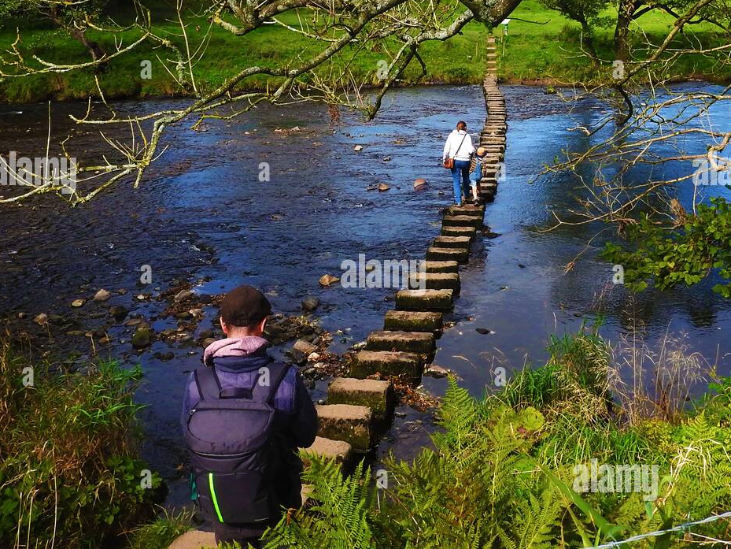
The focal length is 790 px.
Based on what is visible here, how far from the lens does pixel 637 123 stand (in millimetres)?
7913

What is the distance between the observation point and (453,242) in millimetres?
12894

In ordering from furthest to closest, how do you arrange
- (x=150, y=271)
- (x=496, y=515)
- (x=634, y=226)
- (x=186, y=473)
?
(x=150, y=271)
(x=634, y=226)
(x=186, y=473)
(x=496, y=515)

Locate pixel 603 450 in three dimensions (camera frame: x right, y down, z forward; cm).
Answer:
(197, 145, 641)

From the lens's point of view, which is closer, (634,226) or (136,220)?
(634,226)

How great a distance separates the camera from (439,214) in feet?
52.4

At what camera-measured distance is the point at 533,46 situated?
1527 inches

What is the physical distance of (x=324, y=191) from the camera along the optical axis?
59.4 feet

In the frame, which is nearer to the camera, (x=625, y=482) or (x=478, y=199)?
(x=625, y=482)

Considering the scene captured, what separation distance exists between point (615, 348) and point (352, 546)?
6.87 m

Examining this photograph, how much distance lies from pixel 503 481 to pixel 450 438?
2.79ft

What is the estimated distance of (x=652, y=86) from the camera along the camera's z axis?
7.97 meters

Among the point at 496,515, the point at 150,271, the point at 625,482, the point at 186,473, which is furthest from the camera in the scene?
the point at 150,271

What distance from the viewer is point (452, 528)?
11.2 feet

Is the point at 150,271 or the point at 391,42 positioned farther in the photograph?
the point at 391,42

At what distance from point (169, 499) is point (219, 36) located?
3519 centimetres

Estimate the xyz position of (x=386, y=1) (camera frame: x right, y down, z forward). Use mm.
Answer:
(175, -2218, 6518)

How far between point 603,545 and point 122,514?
465 centimetres

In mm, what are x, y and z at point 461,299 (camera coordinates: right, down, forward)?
(1373, 362, 11217)

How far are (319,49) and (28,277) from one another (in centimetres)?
2562

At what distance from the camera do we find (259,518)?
366 centimetres

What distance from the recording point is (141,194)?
1796 cm

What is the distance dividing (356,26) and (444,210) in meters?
8.31
